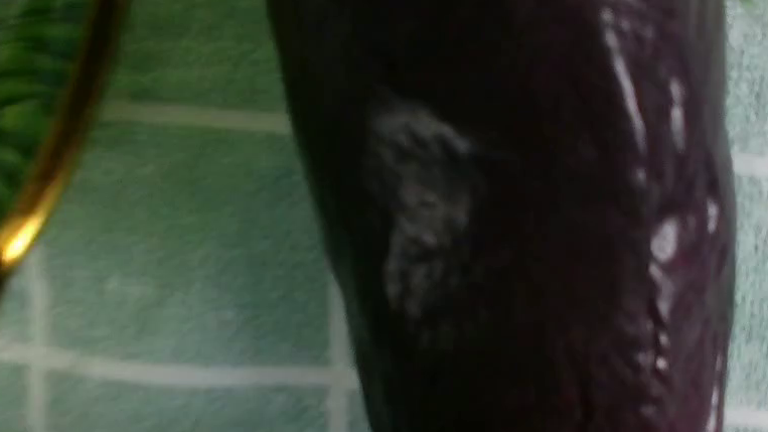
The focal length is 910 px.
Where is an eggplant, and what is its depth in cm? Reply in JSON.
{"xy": [498, 40], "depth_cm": 7.8}
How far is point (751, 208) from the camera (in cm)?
12.3
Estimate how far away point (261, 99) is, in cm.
12.1
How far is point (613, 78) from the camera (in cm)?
7.9
